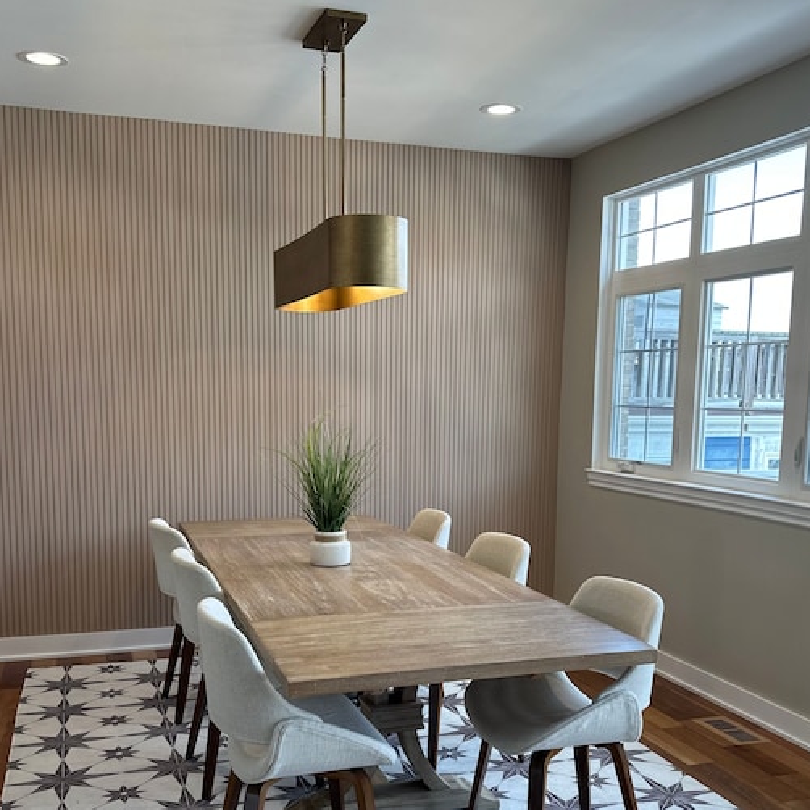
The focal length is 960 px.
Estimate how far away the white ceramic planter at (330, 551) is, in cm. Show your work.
Edge pixels: (309, 549), (351, 549)
Actual size ≈ 14.6 cm
Size in the image = 351 − 309 = 42 px
Distance = focal length × actual size / size in the image = 960 × 14.6 / 42 = 333.7 cm
